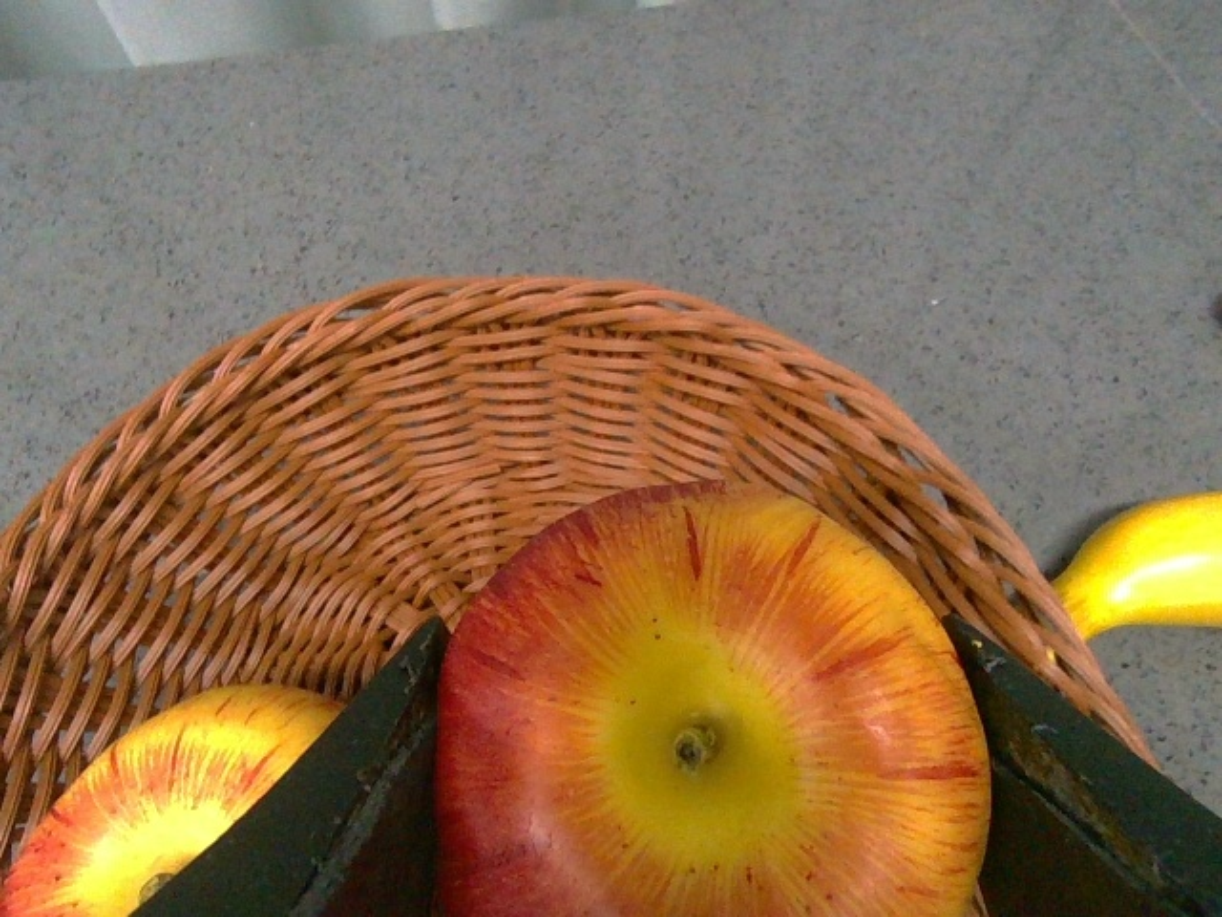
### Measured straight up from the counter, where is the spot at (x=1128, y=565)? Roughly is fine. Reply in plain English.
Its height is 2 centimeters.

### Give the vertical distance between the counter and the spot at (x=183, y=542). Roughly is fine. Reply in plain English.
It's 4 centimeters up.

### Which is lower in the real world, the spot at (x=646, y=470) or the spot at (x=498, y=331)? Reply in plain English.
It's the spot at (x=646, y=470).

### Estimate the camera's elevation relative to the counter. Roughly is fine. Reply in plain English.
It's 22 centimeters up.

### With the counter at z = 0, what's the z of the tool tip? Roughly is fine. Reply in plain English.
The drop is 12 centimeters.

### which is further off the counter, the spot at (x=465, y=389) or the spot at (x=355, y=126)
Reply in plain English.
The spot at (x=465, y=389) is higher.

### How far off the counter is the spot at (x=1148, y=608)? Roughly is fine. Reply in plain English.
Its height is 2 centimeters.

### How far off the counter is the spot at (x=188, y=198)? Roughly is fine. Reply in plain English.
It's 0 centimeters up.

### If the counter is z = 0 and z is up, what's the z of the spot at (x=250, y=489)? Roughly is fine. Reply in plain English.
It's 4 centimeters up.

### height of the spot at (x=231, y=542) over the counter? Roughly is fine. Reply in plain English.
Its height is 3 centimeters.

